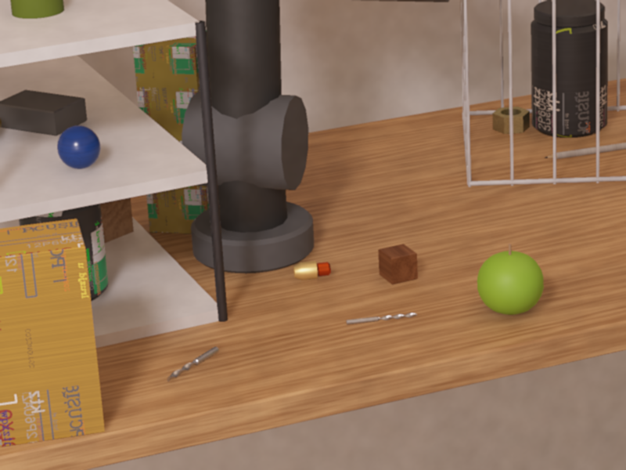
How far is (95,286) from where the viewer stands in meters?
1.790

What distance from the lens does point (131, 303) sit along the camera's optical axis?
1.788 m

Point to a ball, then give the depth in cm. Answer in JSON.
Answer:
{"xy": [78, 147], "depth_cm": 171.0}

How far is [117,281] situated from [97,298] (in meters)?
0.041

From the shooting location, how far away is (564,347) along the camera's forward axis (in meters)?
1.704

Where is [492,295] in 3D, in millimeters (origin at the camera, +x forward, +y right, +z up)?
(1722, 164, -55)

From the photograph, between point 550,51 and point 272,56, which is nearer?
point 272,56

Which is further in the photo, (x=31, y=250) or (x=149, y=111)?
(x=149, y=111)

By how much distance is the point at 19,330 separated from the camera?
1.522m

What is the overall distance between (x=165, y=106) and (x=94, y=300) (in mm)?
240

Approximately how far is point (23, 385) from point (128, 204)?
438 mm

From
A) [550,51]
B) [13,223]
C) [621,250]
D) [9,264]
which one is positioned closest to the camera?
[9,264]

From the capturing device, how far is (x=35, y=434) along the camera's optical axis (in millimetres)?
1557

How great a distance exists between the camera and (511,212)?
1.986 meters

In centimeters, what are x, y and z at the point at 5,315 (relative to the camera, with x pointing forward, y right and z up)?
(151.5, -24.7, -6.4)

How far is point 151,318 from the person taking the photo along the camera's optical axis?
175.3cm

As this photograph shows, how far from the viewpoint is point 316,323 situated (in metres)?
1.750

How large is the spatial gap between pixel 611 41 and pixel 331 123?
403 mm
